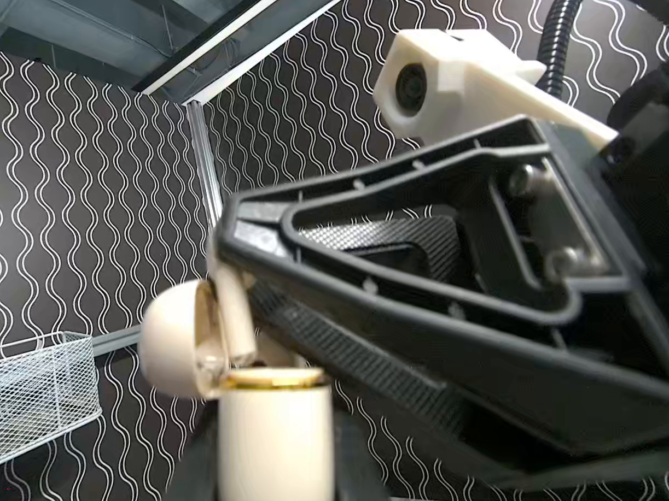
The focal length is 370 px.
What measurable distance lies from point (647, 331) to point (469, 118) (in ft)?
0.293

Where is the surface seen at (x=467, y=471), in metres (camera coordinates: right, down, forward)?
(0.030, 0.048, 0.099)

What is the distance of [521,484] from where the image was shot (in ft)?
0.313

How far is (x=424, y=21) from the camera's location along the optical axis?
696 mm

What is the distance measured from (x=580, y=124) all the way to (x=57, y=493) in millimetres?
770

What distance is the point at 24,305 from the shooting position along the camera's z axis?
0.551m

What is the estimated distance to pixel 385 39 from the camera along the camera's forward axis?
729 millimetres

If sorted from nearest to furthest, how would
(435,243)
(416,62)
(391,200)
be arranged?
1. (391,200)
2. (435,243)
3. (416,62)

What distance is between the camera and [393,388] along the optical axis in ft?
0.297

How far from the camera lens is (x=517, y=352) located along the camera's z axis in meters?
0.068

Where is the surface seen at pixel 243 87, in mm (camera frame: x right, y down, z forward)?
(-242, -404, 908)

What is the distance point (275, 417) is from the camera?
0.215 feet

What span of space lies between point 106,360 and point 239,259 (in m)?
0.741

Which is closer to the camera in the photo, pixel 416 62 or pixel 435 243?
pixel 435 243

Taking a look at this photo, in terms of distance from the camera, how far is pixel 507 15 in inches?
25.32

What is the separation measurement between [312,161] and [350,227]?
0.762m

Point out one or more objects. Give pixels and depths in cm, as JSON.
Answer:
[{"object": "cream charging case", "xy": [276, 494], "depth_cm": 6.3}]

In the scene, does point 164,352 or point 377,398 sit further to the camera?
point 377,398
